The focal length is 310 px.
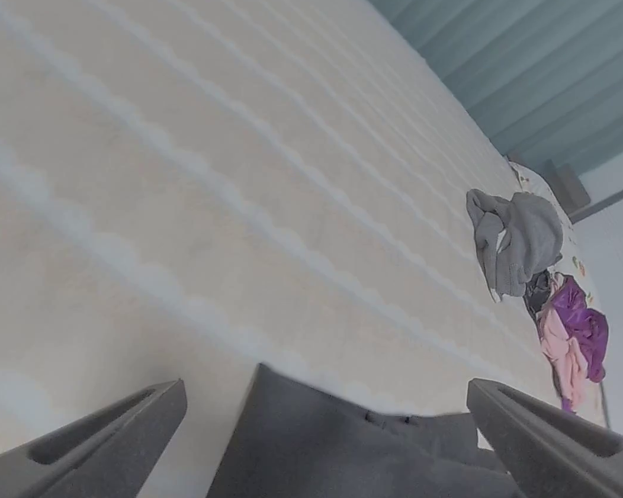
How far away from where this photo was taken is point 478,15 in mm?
1004

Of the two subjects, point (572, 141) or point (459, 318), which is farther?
point (572, 141)

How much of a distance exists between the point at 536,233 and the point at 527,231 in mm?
16

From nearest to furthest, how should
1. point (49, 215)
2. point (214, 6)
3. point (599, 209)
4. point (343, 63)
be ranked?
point (49, 215), point (214, 6), point (343, 63), point (599, 209)

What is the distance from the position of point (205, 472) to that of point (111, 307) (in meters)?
0.089

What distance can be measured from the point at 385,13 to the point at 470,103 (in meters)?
0.588

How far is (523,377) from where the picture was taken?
1.247 ft

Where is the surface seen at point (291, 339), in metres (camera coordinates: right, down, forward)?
(-0.013, 0.055, 0.183)

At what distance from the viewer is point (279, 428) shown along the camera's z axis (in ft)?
0.468

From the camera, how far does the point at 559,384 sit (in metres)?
0.465

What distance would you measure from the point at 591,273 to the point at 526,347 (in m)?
0.967

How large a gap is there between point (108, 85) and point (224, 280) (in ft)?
0.499

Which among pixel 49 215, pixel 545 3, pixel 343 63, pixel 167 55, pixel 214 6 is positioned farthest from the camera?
pixel 545 3

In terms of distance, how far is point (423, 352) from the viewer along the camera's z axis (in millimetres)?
256

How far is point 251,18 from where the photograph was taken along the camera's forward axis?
314 millimetres

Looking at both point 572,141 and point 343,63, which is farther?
point 572,141

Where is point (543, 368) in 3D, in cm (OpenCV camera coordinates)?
(42.1, 22.3, 45.5)

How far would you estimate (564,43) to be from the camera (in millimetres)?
930

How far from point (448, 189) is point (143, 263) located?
0.452m

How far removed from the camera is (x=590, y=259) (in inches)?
39.87

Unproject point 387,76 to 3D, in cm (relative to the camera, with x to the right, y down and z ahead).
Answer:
(14.7, -34.0, 54.1)

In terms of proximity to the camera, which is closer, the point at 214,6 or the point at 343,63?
the point at 214,6

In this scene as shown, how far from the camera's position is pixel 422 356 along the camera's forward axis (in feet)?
0.830
